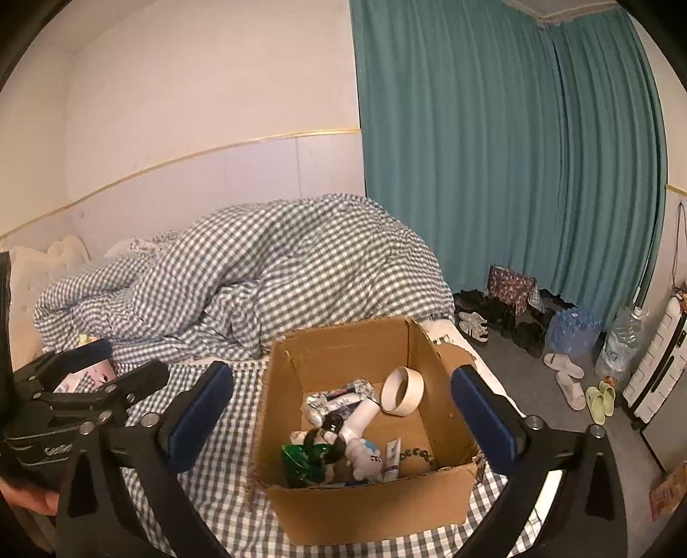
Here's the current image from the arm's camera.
> Estimate the camera's range to the spot at pixel (x=365, y=264). Give it in inches. Number only.
23.4
> Estimate the camera's range to the spot at pixel (x=461, y=442). Give it in inches. Number only.
9.9
> Estimate the camera's range to the bed at pixel (x=223, y=485). Give it in inches. Number only.
12.2
> Estimate the camera's range to the spot at pixel (x=213, y=449). Give it in inches. Number only.
14.6
> Estimate the camera's range to the spot at pixel (x=174, y=430). Give it in inches. Number only.
2.6
> Estimate the camera's range to the spot at pixel (x=507, y=336). Give it in inches. Number only.
56.4
> Of the spot at pixel (x=468, y=104) and the spot at pixel (x=490, y=331), which has the smaller depth?
spot at pixel (x=468, y=104)
